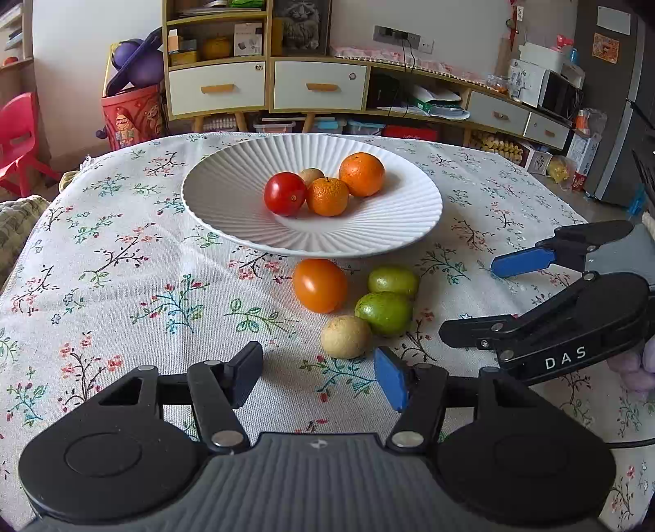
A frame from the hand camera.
Operator: Depth estimate for the spot at (110, 116), please. Report lengths in m. Answer in JSON.
Robot: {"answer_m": 0.83}
Operator: What's the spatial distance between the plate at pixel (229, 180) and the pale fruit at pixel (346, 337) in m? Answer in JSON.
Robot: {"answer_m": 0.18}
Operator: From the camera's point of view, is the pale fruit at pixel (346, 337) or the spot at (465, 90) farther away? Answer in JSON.
Robot: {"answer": "spot at (465, 90)"}
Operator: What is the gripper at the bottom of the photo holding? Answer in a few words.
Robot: nothing, its jaws are open
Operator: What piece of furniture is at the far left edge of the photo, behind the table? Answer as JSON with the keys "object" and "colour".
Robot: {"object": "chair", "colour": "red"}
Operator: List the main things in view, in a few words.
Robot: plate, fruit, tablecloth, two grippers, cabinets, fridge, microwave, red chair
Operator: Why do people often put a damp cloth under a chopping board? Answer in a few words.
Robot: to stop it slipping
